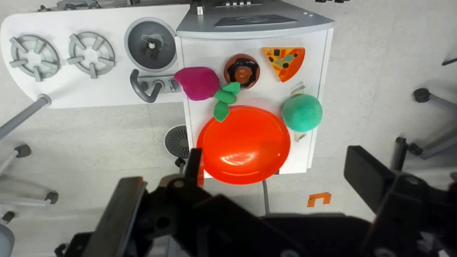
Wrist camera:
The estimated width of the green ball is 7 centimeters.
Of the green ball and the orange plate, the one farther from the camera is the orange plate.
